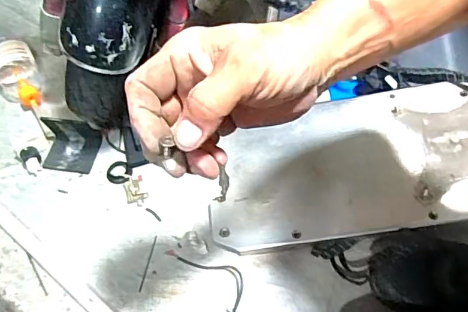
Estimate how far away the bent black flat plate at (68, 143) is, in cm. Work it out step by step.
Edge pixels: (42, 118), (88, 174)
Actual size ≈ 11.5 cm
Size in the image = sqrt((88 - 42)^2 + (174 - 118)^2) = 72 px
Focal length ≈ 460 px
Depth = focal length * actual size / size in the image = 460 * 11.5 / 72 = 73.5 cm
